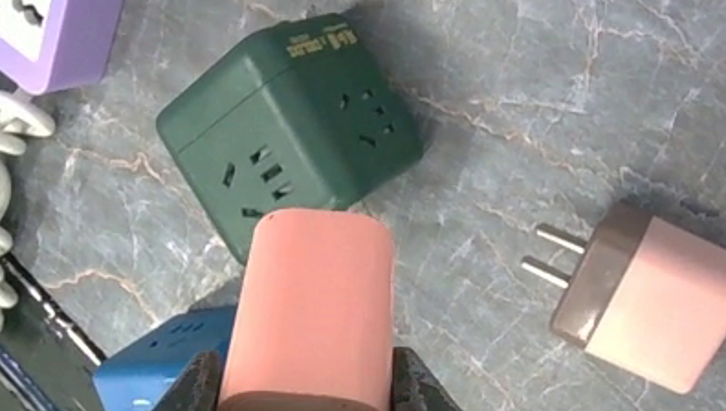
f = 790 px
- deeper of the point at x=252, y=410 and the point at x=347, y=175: the point at x=347, y=175
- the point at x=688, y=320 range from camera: 22.3 centimeters
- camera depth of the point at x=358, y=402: 11.5 centimeters
